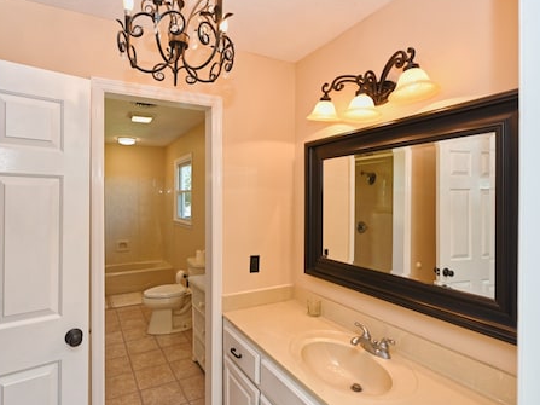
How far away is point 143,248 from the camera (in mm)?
4943

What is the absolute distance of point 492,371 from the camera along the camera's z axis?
1.18m

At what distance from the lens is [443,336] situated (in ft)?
4.34

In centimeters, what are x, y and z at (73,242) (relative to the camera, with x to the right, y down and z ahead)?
(-86, 17, 122)

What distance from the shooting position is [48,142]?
117 centimetres

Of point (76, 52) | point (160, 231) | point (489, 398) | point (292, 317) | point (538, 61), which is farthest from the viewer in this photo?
point (160, 231)

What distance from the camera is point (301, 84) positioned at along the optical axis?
2094 millimetres

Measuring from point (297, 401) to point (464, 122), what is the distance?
126cm

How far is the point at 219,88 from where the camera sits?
1.82m

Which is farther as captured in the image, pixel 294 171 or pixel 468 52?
pixel 294 171

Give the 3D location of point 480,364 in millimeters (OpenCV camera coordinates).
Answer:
(765, 599, 1213)

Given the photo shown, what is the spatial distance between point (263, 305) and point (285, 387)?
0.72 metres

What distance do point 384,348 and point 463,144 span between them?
0.93 metres

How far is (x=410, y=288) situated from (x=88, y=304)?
1467 mm

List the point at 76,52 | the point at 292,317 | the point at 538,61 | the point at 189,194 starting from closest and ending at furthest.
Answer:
the point at 538,61, the point at 76,52, the point at 292,317, the point at 189,194

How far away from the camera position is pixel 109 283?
4.32 meters

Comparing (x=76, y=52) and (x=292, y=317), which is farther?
(x=292, y=317)

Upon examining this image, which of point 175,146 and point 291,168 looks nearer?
point 291,168

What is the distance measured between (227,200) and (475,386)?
1.40 meters

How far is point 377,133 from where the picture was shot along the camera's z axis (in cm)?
157

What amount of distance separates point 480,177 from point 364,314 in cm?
85

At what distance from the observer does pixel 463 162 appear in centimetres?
127

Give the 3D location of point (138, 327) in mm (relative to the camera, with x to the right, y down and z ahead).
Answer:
(-1530, 1425, 3309)
